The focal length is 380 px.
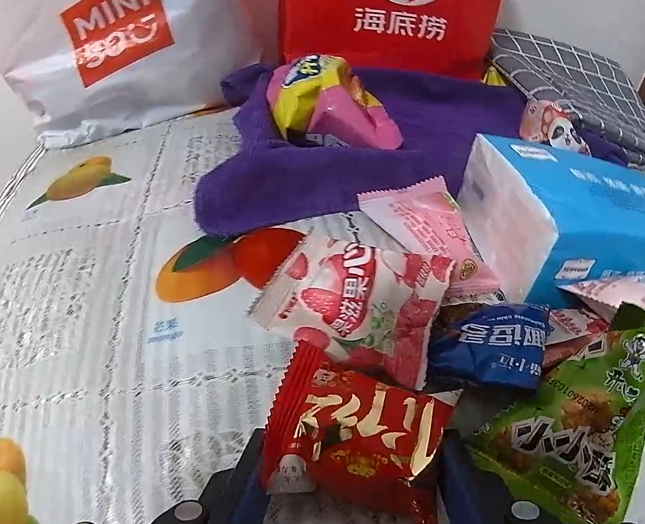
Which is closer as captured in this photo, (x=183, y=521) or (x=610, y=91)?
(x=183, y=521)

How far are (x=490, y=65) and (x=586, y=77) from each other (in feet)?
0.66

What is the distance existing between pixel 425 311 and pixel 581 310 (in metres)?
0.08

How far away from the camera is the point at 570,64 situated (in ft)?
1.44

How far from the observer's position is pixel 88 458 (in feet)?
0.36

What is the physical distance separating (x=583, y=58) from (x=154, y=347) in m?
0.68

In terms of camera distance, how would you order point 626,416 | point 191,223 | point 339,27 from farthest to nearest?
point 339,27 → point 191,223 → point 626,416

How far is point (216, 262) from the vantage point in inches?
7.28

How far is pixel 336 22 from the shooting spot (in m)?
0.33

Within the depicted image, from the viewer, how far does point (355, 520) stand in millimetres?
99

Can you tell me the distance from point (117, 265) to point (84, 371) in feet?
0.21

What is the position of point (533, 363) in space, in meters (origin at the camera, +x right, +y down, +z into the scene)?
(0.071, 0.032, 0.109)

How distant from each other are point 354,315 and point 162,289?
3.73 inches

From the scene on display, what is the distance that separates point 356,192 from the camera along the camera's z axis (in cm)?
21.2

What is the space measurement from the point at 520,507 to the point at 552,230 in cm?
11.6

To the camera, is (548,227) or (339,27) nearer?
(548,227)

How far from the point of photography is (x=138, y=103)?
312mm

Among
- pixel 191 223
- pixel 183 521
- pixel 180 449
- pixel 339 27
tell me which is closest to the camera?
pixel 183 521

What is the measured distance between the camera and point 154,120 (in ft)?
1.09

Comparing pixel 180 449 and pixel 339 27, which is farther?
pixel 339 27

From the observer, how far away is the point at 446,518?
0.10 meters

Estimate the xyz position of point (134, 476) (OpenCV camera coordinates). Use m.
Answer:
(-0.070, 0.072, 0.107)

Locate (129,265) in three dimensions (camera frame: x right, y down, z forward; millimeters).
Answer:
(-103, -3, 184)
